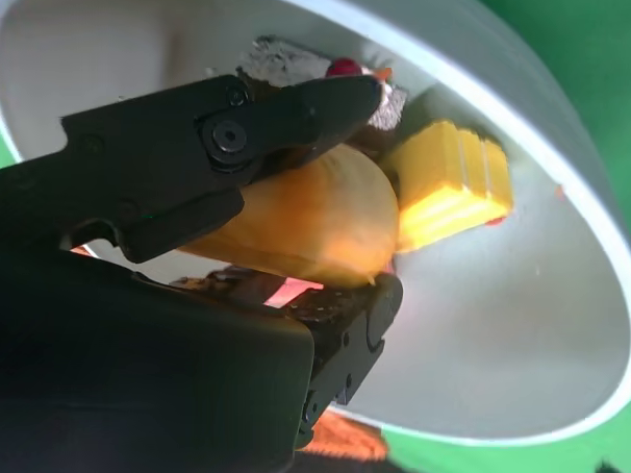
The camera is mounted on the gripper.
what is distance between the spot at 327,193 and the spot at 382,309
Measure in inches. Reply in plain English.
Answer:
1.5 inches
Tell me how far into the scene the oval golden bread roll @ 319,219 sits, measured from the camera. Measure in inches. Reply in plain English.
Answer:
Depth: 4.5 inches.
Depth ordering question: the spot at 79,128 in front of the spot at 461,202 relative to the camera?
Answer:
yes
Compute the norm of the vector from the oval golden bread roll @ 319,219 to the spot at 312,110. Measure in inches. Reply in plain English.
Answer:
About 1.4 inches.
